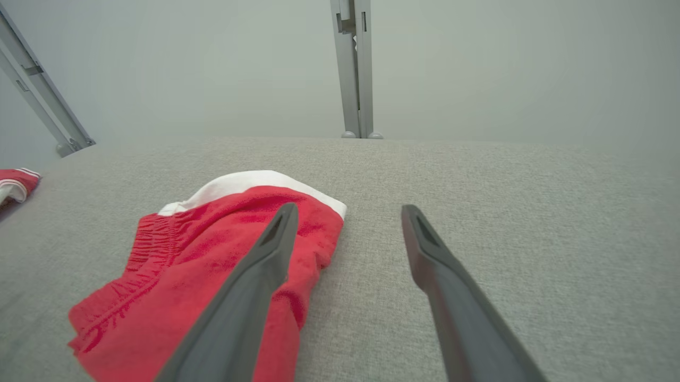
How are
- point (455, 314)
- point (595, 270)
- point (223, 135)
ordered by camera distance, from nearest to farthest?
1. point (455, 314)
2. point (595, 270)
3. point (223, 135)

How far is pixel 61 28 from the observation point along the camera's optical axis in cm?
68.0

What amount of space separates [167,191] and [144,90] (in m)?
0.64

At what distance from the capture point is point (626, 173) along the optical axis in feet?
0.84

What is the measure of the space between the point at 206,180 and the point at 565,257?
350mm

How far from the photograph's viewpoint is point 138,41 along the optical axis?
0.66 metres

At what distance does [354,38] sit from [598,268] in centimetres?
55.6

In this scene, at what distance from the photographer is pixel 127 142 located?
1.526 feet

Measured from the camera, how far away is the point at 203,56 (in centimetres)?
64.4

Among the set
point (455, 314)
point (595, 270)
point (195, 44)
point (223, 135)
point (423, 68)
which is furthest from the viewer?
point (223, 135)

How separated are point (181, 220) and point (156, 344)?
0.09 meters

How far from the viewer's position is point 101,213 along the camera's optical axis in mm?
286

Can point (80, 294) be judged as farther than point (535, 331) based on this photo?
Yes

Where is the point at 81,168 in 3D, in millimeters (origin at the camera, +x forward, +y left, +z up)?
(397, 406, 33)

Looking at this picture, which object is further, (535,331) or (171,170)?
(171,170)

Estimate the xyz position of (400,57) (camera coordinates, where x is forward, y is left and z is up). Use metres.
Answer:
(0.547, -0.126, 0.278)

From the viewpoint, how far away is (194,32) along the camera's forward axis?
615 mm

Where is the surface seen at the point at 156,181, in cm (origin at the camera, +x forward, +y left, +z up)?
(32.6, 22.9, 1.1)

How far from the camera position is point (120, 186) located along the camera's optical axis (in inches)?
12.95

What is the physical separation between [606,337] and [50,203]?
0.56 metres

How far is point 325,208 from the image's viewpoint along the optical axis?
19.5cm

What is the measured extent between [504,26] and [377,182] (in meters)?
0.44
